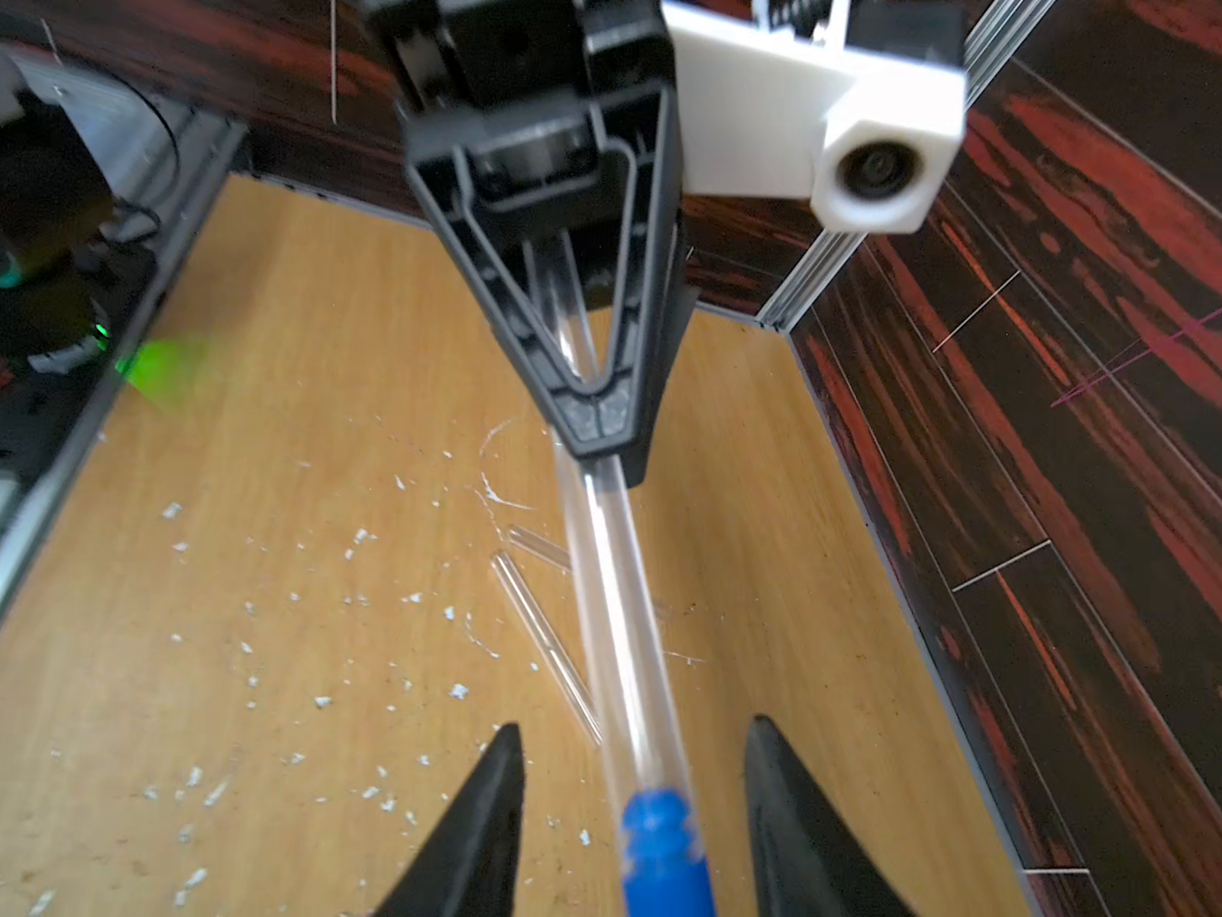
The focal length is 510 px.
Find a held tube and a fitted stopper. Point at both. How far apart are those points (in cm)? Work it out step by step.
Held tube: pixel (613, 604), depth ≈ 10.6 cm
Fitted stopper: pixel (662, 840), depth ≈ 9.0 cm
Offset in the image plane ≈ 3.5 cm
Depth offset = 10.6 − 9.0 = 1.6 cm
Distance = √(offset in the image plane² + depth offset²) = √(3.5² + 1.6²) = 3.8 cm
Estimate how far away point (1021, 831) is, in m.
0.46
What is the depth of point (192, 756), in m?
0.28
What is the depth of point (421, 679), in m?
0.34
